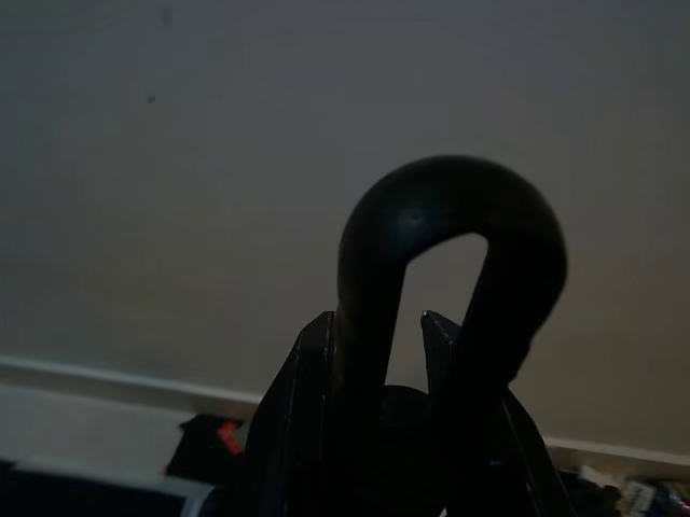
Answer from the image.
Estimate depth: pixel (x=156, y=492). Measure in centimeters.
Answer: roughly 78 cm
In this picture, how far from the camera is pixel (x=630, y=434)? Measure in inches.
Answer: roughly 32 in
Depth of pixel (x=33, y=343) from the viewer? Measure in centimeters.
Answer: roughly 80 cm
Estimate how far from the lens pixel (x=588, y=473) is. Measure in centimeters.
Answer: roughly 84 cm
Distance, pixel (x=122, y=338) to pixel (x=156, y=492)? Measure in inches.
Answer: roughly 11 in
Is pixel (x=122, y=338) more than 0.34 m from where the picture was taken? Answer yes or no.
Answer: yes
